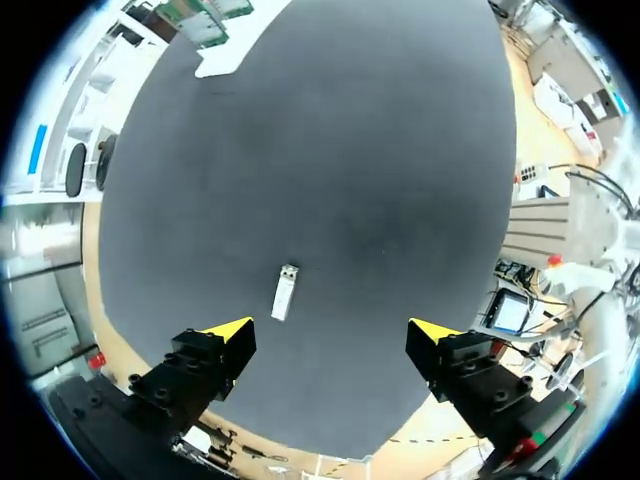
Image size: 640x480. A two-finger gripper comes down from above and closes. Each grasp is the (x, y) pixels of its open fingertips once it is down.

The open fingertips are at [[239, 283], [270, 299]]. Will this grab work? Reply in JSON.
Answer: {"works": false, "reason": "misses"}

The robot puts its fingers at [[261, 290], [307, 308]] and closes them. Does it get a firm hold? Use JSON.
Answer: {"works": true}

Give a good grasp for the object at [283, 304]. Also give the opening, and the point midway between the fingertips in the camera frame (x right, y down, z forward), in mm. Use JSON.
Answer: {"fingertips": [[267, 287], [303, 300]], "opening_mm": 37, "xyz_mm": [-44, 48, 198]}

